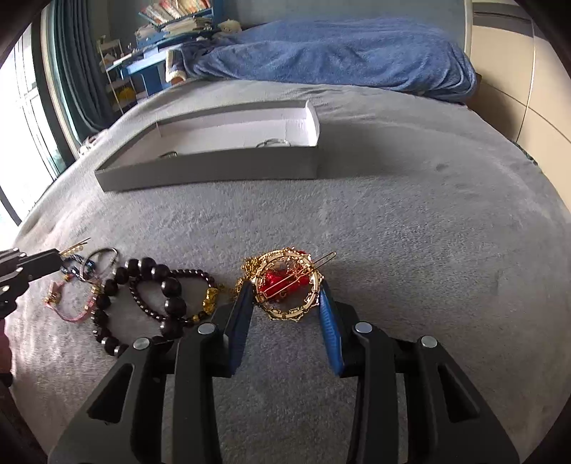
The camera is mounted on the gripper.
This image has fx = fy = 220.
Check if the spot at (429, 98) is closer to camera than the spot at (256, 225). (Y/N)
=> N.
What is the direct line distance between the spot at (292, 168) and the spot at (256, 225)?
=> 0.069 m.
If you stretched a string from the spot at (298, 127) straight to the spot at (446, 302), how long would it be?
=> 0.298 m.
Compute the depth of the spot at (292, 168) in camera coordinates.
=> 0.204 m.
